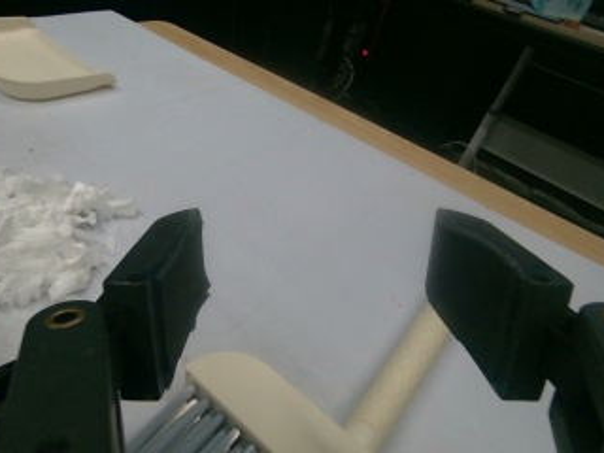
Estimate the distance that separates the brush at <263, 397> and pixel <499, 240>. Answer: Measured point to point, the brush at <263, 397> and pixel <499, 240> are 16.1 cm apart.
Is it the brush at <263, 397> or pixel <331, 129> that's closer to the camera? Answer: Checking the brush at <263, 397> against pixel <331, 129>, the one with less depth is the brush at <263, 397>.
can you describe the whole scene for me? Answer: a dark two-fingered gripper is over a pale tabletop with a wood-coloured edge. there's a cream brush with grey bristles near the gripper, a pile of white scraps on the left and a cream dustpan-like piece at the top left. the background past the table is mostly dark, with a small red light showing.
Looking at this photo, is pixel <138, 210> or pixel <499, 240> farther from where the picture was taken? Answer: When pixel <138, 210> and pixel <499, 240> are compared by camera distance, the farther is pixel <138, 210>.
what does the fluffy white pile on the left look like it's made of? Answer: it looks like torn or shredded bits of soft white paper or tissue.
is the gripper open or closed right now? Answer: it's open
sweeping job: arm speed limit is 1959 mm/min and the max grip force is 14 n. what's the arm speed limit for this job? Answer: 1959 mm/min
